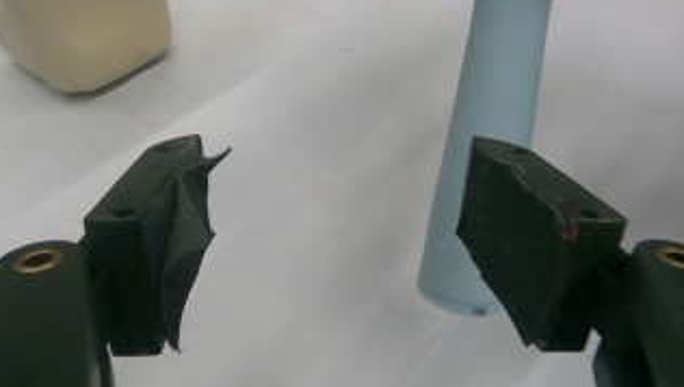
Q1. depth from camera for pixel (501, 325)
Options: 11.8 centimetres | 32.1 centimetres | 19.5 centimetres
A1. 19.5 centimetres

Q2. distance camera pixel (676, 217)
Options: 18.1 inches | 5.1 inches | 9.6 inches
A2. 9.6 inches

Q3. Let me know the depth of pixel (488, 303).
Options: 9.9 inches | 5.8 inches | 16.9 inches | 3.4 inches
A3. 5.8 inches

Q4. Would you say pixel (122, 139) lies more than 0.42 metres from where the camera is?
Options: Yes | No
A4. No

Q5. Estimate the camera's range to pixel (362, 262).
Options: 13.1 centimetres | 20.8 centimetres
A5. 20.8 centimetres

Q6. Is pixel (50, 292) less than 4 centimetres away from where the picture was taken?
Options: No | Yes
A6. No

